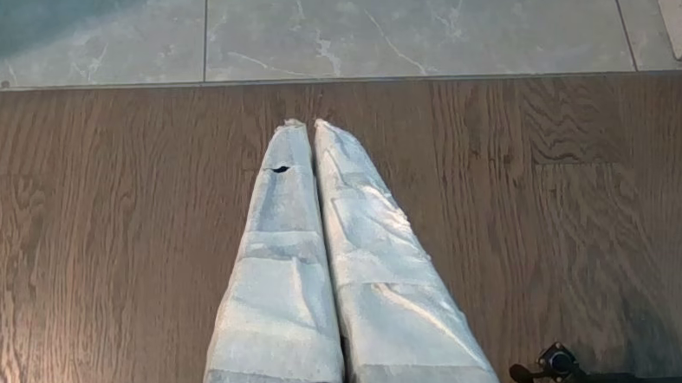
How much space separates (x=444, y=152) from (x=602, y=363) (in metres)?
0.310

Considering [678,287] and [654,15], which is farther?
[654,15]

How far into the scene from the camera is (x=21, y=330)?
0.637m

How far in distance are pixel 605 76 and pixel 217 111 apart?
0.545 metres

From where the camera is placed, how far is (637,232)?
0.774 m

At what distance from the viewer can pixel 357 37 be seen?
2.693ft

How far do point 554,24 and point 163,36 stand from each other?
0.570 meters

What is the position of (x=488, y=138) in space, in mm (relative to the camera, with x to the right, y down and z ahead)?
(192, -73, 793)

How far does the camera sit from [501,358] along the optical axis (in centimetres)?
70.3

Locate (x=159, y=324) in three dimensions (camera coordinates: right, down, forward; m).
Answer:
(-0.221, 0.161, 0.663)

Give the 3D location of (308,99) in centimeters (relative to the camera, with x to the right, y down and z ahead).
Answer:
(-4.8, -12.8, 78.1)

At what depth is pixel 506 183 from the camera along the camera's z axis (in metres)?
0.775

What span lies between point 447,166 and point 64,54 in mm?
560

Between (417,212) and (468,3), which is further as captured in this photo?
(468,3)

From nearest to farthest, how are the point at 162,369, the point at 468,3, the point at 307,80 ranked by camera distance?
the point at 162,369, the point at 307,80, the point at 468,3

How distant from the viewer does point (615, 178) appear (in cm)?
79.4

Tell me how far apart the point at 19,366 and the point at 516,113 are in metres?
0.715

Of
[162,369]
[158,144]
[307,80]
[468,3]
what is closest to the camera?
[162,369]

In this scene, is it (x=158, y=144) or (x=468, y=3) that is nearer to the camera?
(x=158, y=144)

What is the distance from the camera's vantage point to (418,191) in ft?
2.485

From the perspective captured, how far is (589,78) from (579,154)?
12.0 cm

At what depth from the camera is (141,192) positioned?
70.9cm

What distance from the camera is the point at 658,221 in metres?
0.782
